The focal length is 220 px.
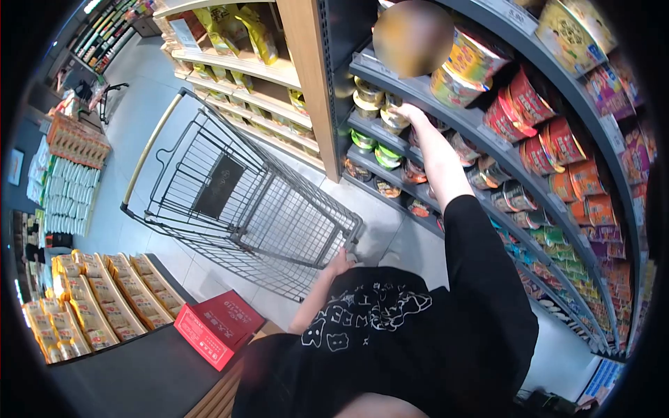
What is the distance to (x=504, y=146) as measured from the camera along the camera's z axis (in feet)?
1.307

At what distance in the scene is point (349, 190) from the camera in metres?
1.414

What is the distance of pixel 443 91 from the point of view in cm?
39.5

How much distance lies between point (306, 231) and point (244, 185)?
1.146ft

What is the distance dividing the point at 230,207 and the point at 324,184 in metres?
0.685

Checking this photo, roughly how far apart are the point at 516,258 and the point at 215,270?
197.0 centimetres

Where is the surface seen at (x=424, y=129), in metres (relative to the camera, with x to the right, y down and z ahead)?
(0.183, -0.167, 0.391)

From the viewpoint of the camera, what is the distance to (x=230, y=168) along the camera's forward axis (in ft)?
2.594

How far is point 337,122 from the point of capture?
0.709 m

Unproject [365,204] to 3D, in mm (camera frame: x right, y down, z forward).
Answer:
(193, -39, 1398)

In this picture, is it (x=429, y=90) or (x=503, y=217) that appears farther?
(x=503, y=217)

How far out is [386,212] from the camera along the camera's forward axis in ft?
4.485

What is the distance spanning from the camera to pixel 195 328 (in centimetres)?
75.1

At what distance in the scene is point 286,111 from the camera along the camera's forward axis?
764 millimetres

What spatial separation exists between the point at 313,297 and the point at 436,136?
1.463 ft

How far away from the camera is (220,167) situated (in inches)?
29.19

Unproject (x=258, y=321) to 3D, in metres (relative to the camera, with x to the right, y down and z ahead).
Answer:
(-0.501, 0.714, 1.184)

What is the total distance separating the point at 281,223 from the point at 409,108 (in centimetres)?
72.2

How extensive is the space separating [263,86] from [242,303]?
4.269 ft
